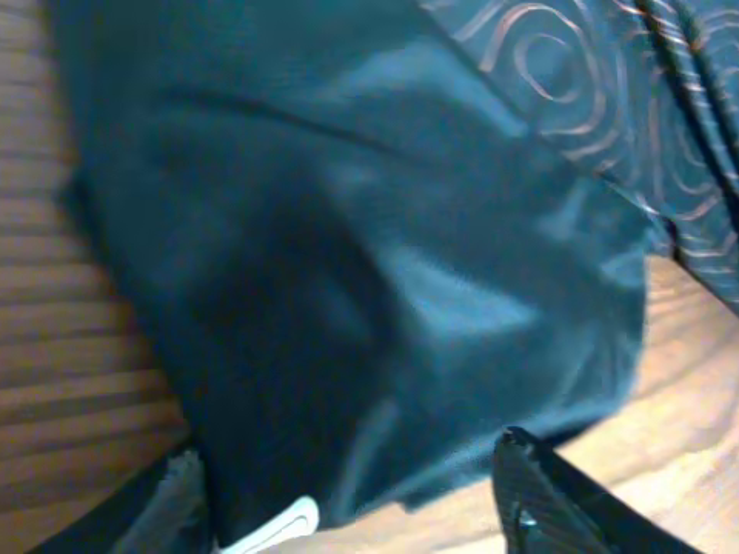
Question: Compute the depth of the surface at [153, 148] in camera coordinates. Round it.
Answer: approx. 10 cm

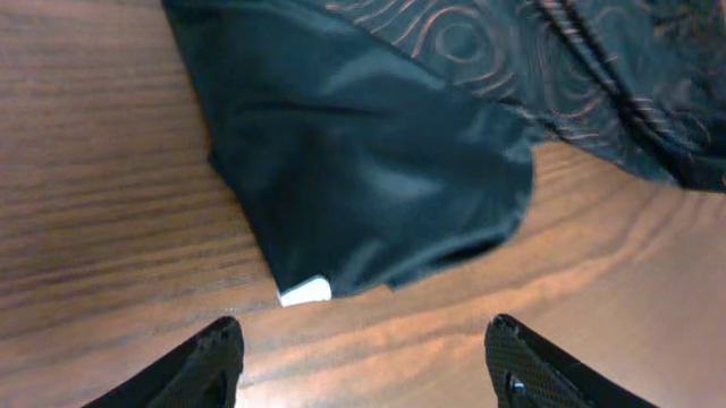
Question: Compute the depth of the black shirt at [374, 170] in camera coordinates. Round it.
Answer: approx. 19 cm

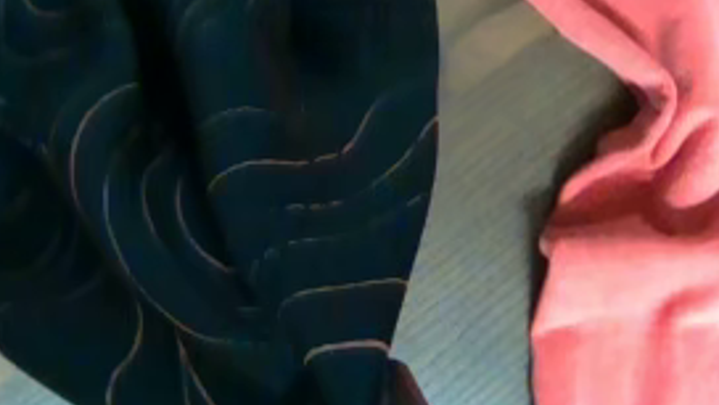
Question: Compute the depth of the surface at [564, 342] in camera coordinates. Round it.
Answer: approx. 33 cm

